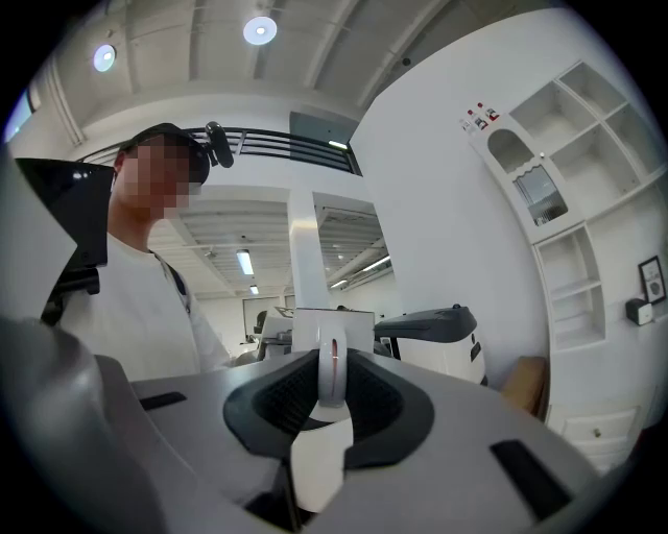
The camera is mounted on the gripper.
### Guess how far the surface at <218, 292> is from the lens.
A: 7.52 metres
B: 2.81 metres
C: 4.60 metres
C: 4.60 metres

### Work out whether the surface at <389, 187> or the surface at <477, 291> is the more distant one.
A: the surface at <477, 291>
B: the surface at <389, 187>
B: the surface at <389, 187>

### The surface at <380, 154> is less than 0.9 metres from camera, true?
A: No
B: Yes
A: No

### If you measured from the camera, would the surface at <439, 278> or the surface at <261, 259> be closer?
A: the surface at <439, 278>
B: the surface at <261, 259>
A: the surface at <439, 278>

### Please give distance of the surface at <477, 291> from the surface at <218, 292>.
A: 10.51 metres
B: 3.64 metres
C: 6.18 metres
C: 6.18 metres

